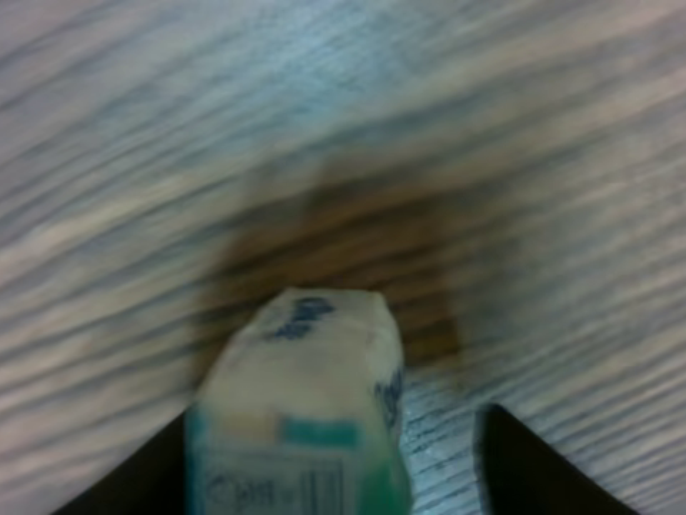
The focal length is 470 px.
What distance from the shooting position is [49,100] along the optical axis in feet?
0.314

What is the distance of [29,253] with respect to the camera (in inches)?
4.01

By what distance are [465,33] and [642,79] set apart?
0.038 metres

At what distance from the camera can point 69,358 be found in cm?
10.6

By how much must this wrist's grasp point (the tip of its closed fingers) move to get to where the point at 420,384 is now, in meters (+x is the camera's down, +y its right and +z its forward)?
(-0.005, 0.014, 0.011)

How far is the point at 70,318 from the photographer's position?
105mm

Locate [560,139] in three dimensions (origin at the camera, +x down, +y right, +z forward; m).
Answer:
(-0.025, 0.046, 0.096)

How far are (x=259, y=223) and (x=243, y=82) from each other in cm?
2.9

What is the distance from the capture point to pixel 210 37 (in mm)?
93

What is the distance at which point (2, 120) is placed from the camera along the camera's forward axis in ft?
0.317

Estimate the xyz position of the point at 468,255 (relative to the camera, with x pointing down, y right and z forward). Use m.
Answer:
(0.000, 0.027, 0.101)

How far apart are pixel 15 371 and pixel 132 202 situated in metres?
0.048

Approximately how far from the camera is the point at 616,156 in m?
0.096

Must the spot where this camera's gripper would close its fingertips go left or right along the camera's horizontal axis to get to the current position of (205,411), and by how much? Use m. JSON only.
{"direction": "left", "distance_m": 0.022}

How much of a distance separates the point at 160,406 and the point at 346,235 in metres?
0.059

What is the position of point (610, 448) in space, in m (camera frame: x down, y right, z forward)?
(0.046, 0.065, 0.109)

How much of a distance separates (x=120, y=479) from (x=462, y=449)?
7.6 centimetres

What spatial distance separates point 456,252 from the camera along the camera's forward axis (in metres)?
0.100

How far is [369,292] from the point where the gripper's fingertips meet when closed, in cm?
2.8

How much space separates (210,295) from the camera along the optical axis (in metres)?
0.103
